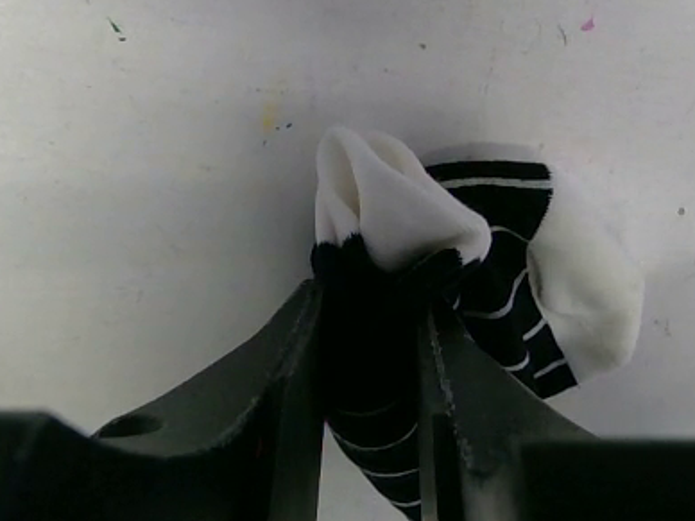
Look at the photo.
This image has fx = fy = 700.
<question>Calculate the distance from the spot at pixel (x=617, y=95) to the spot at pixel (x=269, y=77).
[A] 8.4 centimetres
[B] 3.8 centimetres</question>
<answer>[A] 8.4 centimetres</answer>
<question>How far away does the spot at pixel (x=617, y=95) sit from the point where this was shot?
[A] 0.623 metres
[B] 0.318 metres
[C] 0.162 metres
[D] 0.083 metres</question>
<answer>[C] 0.162 metres</answer>
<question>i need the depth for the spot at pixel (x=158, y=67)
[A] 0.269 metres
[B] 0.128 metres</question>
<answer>[B] 0.128 metres</answer>
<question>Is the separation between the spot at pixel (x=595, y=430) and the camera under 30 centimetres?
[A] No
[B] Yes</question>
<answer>[B] Yes</answer>
